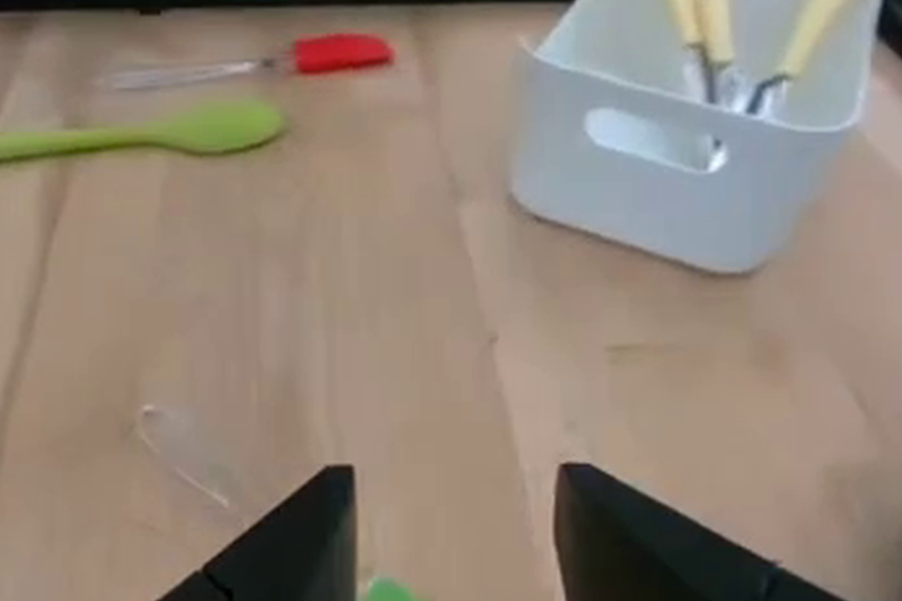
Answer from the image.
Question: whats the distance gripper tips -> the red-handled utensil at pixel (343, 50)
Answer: roughly 434 millimetres

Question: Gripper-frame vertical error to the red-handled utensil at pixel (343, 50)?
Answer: up by 50 millimetres

